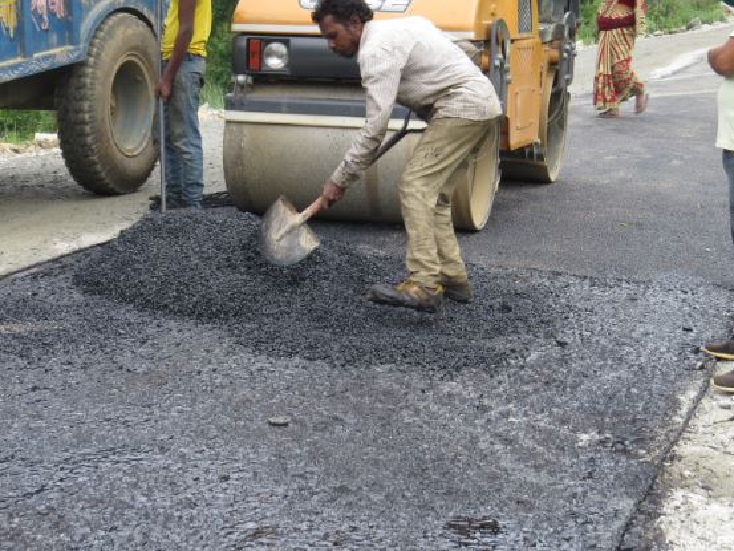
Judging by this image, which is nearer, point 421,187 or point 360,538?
point 360,538

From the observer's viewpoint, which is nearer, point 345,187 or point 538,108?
point 345,187

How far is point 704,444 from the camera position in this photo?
15.3 feet

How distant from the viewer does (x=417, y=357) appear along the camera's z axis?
5.30 metres

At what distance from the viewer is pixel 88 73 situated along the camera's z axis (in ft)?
26.3

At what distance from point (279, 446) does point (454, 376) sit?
104 cm

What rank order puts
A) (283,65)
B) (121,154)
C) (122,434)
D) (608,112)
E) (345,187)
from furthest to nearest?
(608,112), (121,154), (283,65), (345,187), (122,434)

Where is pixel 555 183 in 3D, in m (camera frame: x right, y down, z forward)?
(1.39, -0.68, 9.46)

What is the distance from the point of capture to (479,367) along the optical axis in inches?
206

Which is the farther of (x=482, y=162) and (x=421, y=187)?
(x=482, y=162)

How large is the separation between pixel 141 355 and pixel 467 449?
1556 mm

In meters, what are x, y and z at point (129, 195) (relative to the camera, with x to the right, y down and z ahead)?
(-1.62, -0.54, 8.69)

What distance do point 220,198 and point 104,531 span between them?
4805mm

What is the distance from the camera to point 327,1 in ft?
18.1

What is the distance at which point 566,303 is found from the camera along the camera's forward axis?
624 cm

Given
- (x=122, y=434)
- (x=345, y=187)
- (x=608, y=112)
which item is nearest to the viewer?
(x=122, y=434)

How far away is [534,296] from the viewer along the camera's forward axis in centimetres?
631

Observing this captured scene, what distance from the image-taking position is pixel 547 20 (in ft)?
29.6

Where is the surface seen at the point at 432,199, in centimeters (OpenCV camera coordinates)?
(30, -35, 593)

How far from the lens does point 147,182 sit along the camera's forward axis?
9.29m

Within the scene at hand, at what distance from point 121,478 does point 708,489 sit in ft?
6.32

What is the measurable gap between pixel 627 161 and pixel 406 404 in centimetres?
614

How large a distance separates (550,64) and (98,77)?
305 centimetres
